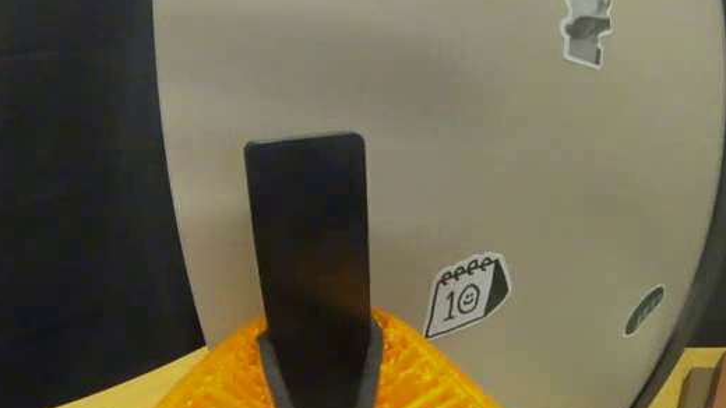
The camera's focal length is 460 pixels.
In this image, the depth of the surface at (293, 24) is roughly 12.7 cm.
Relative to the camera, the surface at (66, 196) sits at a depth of 37.1 cm.
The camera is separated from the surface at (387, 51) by 14.2 cm.
